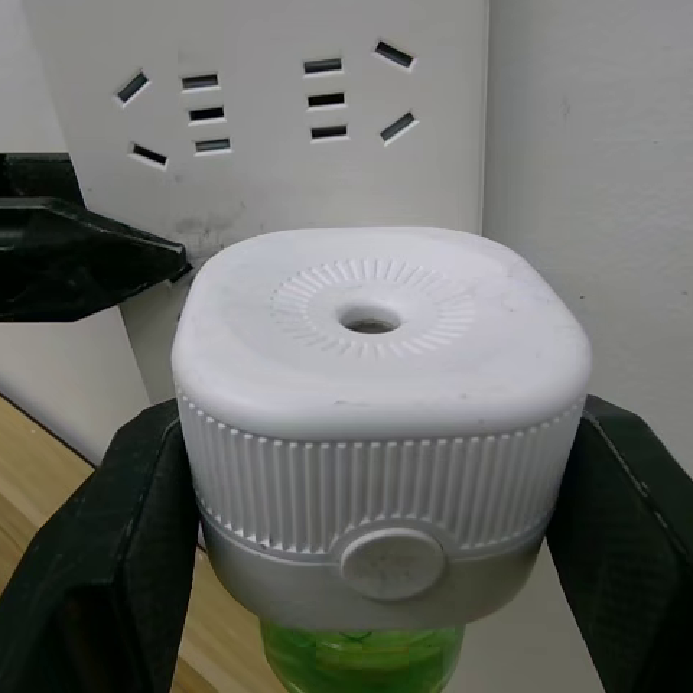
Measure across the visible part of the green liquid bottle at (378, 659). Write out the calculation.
Physical size ≈ 3.5 cm
Edge pixels: (266, 656), (455, 662)
Apparent size = √((455 − 266)² + (662 − 656)²) = 189 px
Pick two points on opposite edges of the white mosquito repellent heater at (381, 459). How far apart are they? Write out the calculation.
Physical size ≈ 4.9 cm
Edge pixels: (189, 459), (568, 459)
Apparent size = 568 − 189 = 379 px
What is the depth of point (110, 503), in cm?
6.7
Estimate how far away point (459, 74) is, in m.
0.114
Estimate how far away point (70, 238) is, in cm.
11.5
